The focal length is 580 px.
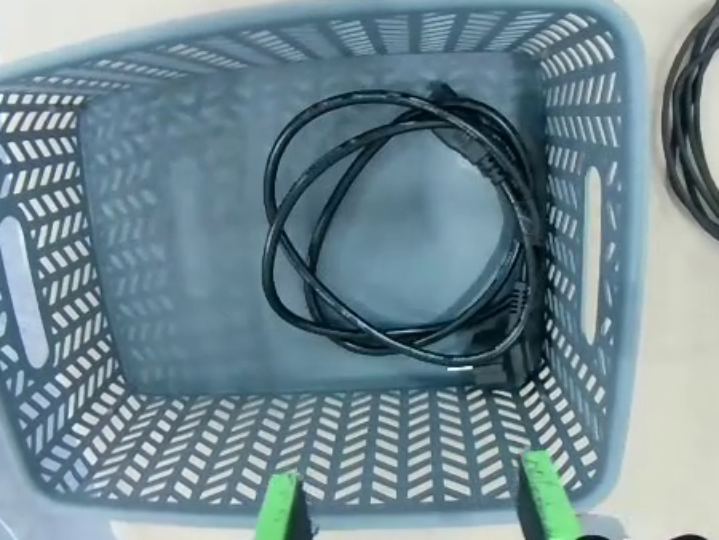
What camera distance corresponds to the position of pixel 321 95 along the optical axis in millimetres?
315

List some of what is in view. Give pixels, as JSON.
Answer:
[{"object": "cord", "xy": [274, 253]}]

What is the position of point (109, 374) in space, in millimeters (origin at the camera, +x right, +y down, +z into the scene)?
(-168, 67, 357)

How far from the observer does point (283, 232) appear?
0.328m

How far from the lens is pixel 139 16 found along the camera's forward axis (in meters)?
0.314

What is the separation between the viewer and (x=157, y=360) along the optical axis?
0.371 metres

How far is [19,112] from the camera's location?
10.47 inches

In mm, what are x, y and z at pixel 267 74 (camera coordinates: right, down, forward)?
(-53, -111, 314)

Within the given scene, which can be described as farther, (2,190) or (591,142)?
(2,190)

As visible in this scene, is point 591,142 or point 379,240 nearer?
point 591,142

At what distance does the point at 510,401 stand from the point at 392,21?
22.6cm

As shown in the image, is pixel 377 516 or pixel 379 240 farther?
pixel 379 240

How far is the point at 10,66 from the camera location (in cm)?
20.5

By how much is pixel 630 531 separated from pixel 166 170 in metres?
0.427

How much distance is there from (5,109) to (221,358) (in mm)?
204

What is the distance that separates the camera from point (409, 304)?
346 mm

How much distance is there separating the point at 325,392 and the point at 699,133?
0.930 feet

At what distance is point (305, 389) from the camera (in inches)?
14.41
